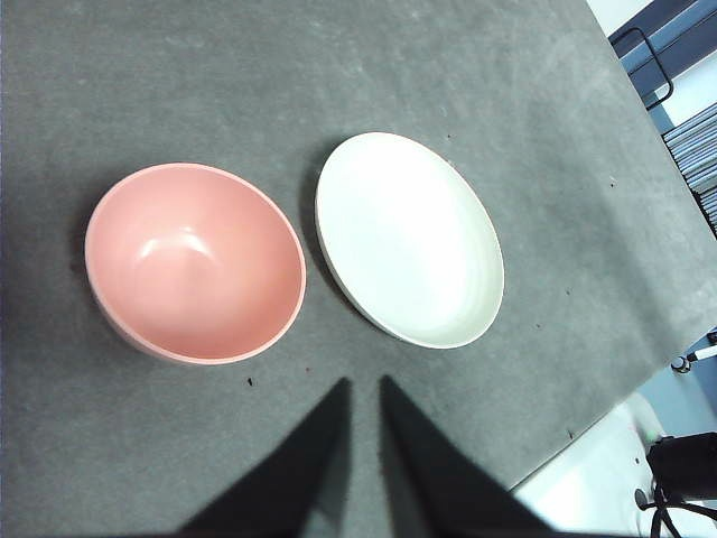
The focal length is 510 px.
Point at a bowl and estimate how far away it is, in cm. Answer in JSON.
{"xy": [195, 257], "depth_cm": 33.6}
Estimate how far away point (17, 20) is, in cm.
33.4
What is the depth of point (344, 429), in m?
0.100
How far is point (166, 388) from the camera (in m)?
0.302
